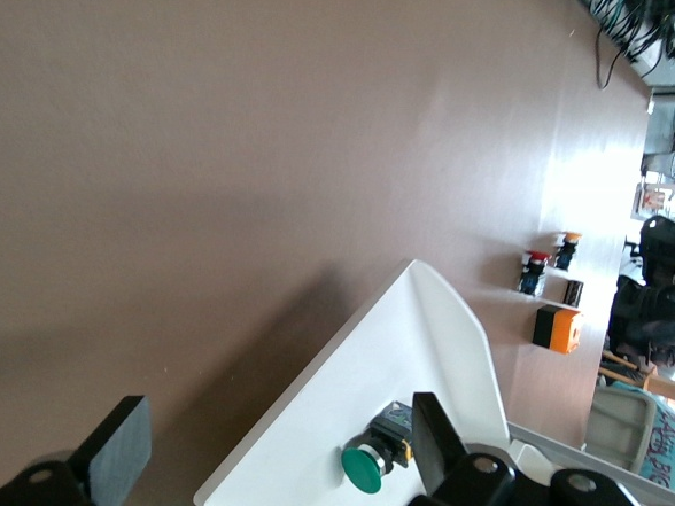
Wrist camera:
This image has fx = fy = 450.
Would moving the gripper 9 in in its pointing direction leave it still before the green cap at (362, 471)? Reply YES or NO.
NO.

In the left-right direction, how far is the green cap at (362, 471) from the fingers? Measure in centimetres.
From here, 5.0 cm right.

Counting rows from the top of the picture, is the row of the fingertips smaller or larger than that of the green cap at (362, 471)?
The row number is smaller for the fingertips.

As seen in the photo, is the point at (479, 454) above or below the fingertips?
The point at (479, 454) appears below the fingertips in the photo.

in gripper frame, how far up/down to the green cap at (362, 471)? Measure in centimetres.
Move the gripper 14.0 cm down.

